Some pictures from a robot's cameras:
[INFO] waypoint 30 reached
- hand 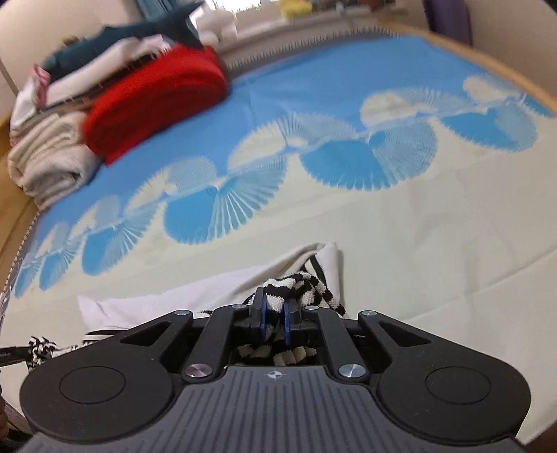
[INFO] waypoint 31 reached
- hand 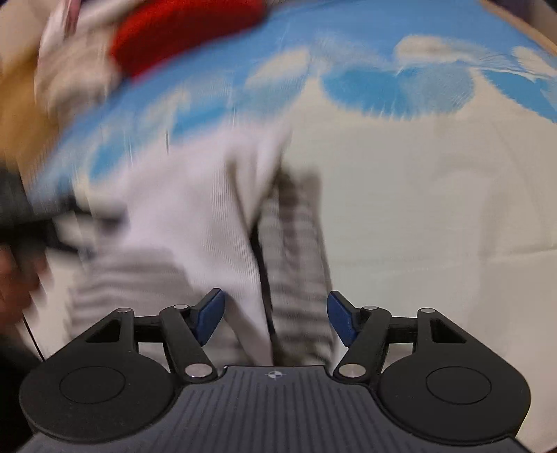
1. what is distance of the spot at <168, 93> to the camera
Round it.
Approx. 0.55 m.
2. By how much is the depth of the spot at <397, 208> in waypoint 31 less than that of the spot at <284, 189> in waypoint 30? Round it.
0.22 m.
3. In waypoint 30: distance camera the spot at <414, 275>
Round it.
Approx. 0.28 m.
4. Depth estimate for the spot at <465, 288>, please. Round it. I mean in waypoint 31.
Approx. 0.17 m.
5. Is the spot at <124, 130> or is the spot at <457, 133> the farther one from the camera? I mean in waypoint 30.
The spot at <124, 130>.
